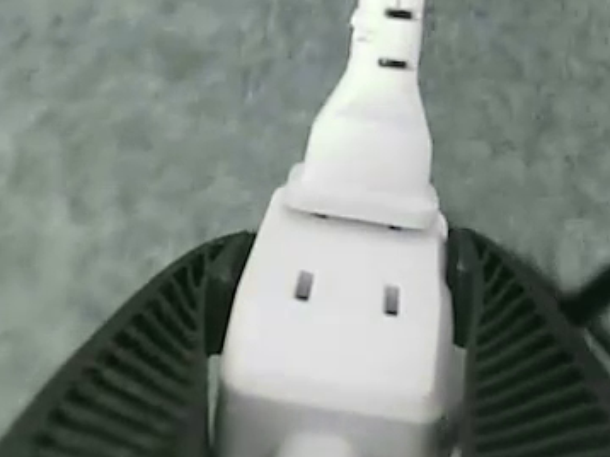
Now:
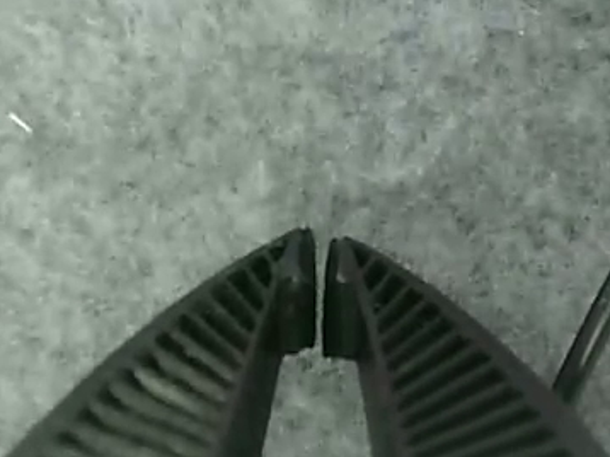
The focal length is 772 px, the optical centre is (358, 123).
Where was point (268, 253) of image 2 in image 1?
on the gripper
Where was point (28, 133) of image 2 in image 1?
out of view
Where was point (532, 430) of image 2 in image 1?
on the gripper
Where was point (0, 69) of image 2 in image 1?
out of view
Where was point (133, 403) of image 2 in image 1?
on the gripper
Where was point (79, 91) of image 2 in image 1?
out of view
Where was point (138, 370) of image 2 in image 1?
on the gripper
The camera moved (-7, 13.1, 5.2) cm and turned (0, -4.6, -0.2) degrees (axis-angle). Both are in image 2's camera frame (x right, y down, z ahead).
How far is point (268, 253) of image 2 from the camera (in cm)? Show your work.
Same point in image 1: it moves with the camera, so can't triangulate
Depth ≈ 11.8 cm
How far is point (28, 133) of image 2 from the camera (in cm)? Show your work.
Same point in image 1: out of view, so can't triangulate
Depth ≈ 13.3 cm
